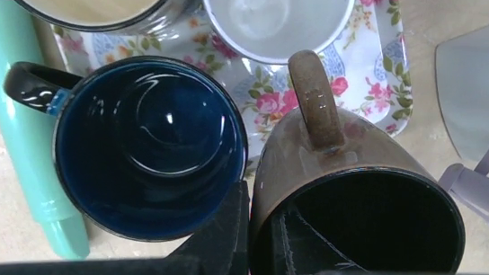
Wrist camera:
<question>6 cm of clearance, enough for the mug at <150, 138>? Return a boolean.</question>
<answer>false</answer>
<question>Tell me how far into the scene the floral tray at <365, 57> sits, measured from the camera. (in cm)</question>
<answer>Roughly 27.3 cm.</answer>
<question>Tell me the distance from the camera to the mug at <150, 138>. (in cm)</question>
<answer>Close to 26.2 cm.</answer>
